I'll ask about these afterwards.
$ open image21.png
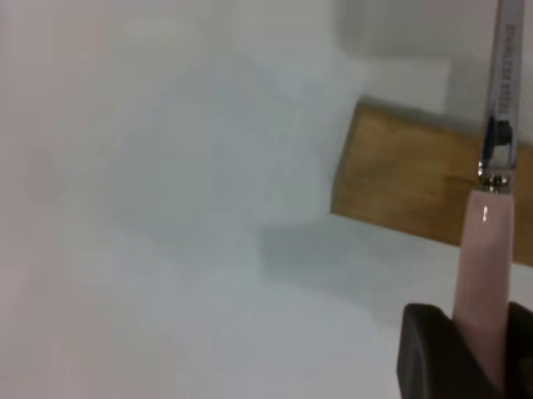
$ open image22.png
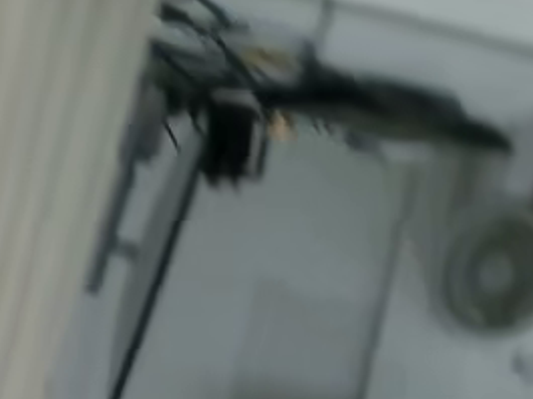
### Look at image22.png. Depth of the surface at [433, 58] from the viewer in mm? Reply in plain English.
About 1305 millimetres.

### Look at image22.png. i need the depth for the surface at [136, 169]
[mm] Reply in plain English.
I'd estimate 2281 millimetres.

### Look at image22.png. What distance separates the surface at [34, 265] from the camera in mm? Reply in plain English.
758 millimetres.

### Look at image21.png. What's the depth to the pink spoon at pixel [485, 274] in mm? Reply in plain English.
The camera is 114 millimetres from the pink spoon at pixel [485, 274].

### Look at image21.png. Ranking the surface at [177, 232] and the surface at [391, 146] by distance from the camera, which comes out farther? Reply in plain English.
Probably the surface at [177, 232].

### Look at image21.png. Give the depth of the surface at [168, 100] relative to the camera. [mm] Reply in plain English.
Around 180 millimetres.

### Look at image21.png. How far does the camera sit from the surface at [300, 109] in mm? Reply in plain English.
The camera is 175 millimetres from the surface at [300, 109].

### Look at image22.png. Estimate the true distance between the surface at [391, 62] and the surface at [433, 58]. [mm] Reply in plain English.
I'd say 108 millimetres.

